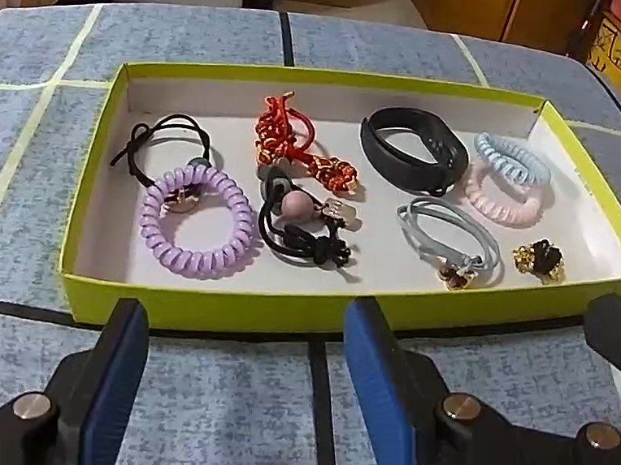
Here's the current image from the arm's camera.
foreground pick, the purple coil @ (199, 265) vs the black wristband @ (402, 170) - The purple coil.
Distance (the black wristband @ (402, 170), the lime-green shallow box @ (271, 294)) - 0.119 m.
camera depth of the lime-green shallow box @ (271, 294) - 0.172 m.
the purple coil @ (199, 265) physical width - 0.050 m.
